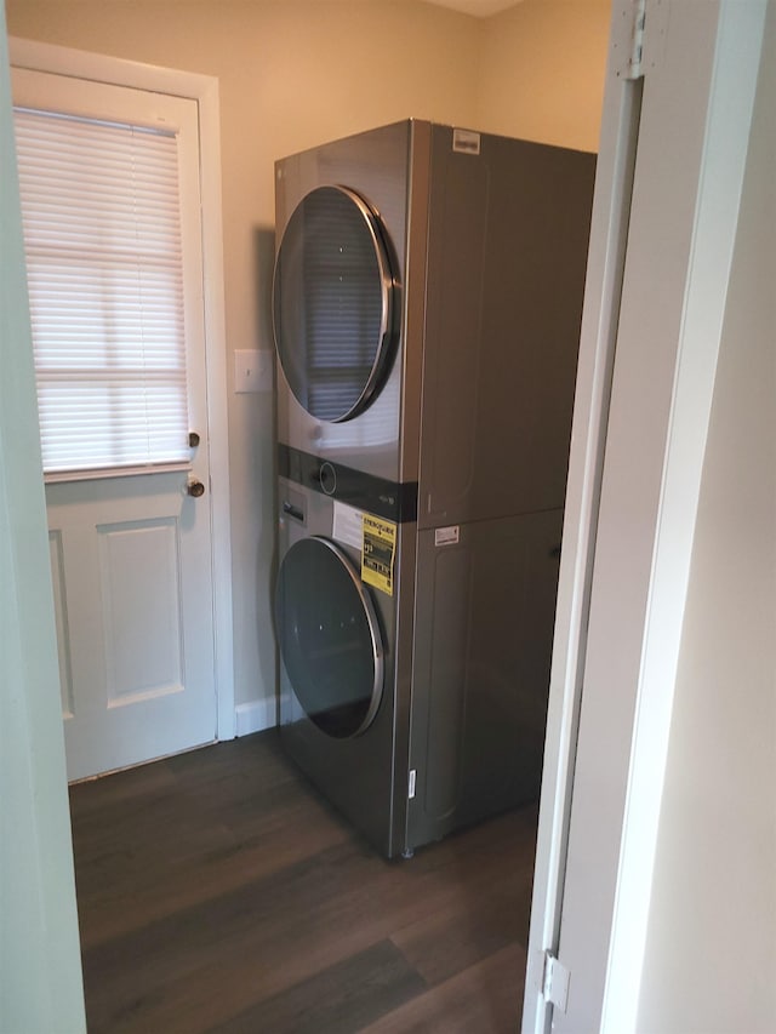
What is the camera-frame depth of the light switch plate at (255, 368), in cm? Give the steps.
Edges: (252, 349), (252, 393)
Actual size parallel to the image plane ≈ 14.1 cm
Size in pixels = 393 − 349 = 44 px
Focal length ≈ 740 px
Depth = focal length × actual size / size in pixels = 740 × 14.1 / 44 = 237.1 cm
